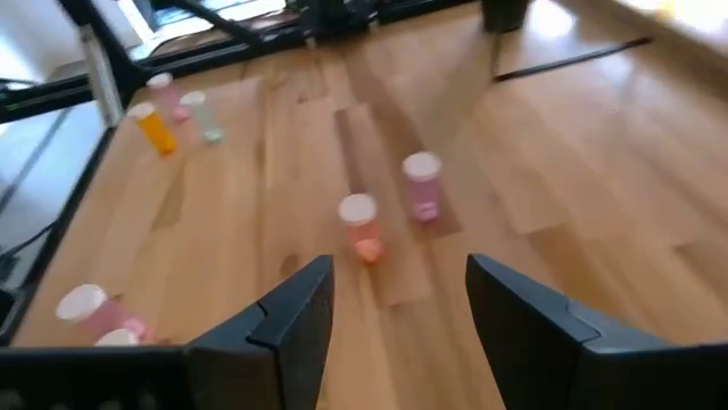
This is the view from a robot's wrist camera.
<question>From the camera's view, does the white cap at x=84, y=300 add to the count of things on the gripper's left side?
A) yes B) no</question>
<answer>A</answer>
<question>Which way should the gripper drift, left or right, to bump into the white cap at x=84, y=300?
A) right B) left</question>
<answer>B</answer>
